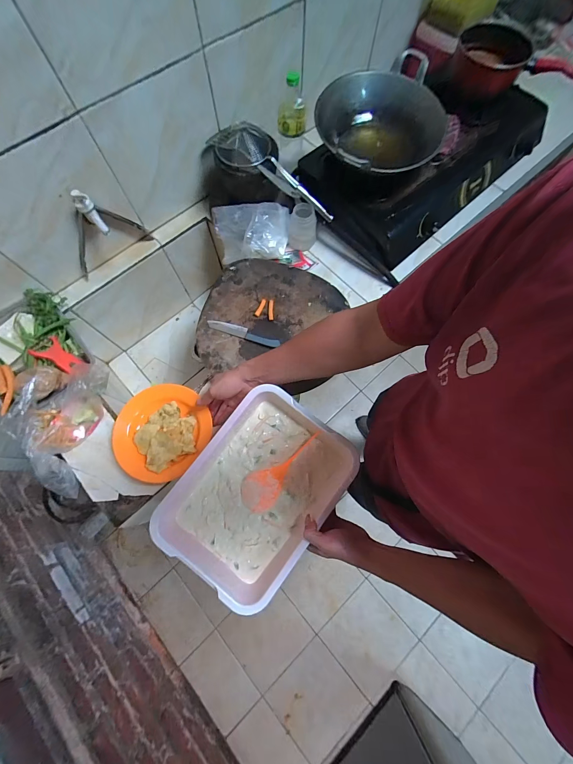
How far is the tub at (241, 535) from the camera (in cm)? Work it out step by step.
Edges: (316, 418), (197, 575)
Physical size ≈ 35.6 cm
Size in the image = √((316 − 197)² + (575 − 418)²) = 197 px
Focal length ≈ 290 px
Distance from the camera = focal length × physical size ÷ size in the image = 290 × 35.6 ÷ 197 = 52.4 cm
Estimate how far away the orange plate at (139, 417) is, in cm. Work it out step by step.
Edges: (112, 434), (212, 434)
Physical size ≈ 22.5 cm
Size in the image = 212 − 112 = 100 px
Distance from the camera = focal length × physical size ÷ size in the image = 290 × 22.5 ÷ 100 = 65.2 cm
